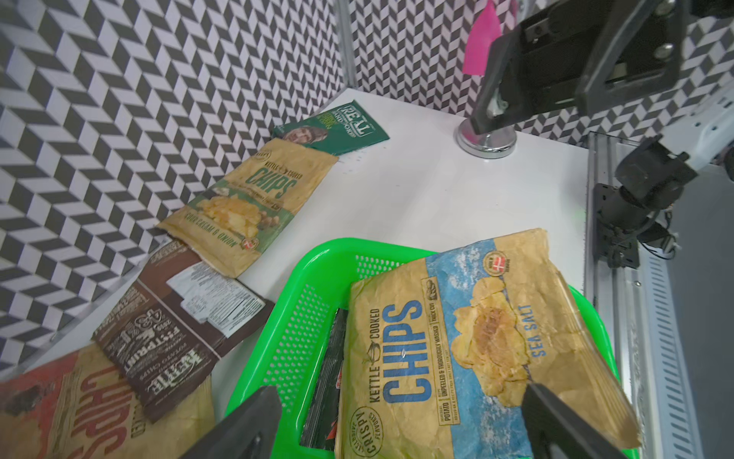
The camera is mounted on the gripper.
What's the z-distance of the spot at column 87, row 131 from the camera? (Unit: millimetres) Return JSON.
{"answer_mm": 349}
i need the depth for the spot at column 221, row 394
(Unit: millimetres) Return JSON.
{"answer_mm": 330}
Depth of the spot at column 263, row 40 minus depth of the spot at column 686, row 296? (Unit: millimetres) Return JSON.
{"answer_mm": 125}
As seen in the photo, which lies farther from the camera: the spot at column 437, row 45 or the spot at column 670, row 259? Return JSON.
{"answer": "spot at column 437, row 45"}
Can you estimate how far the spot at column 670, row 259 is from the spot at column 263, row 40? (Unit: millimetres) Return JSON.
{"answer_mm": 845}
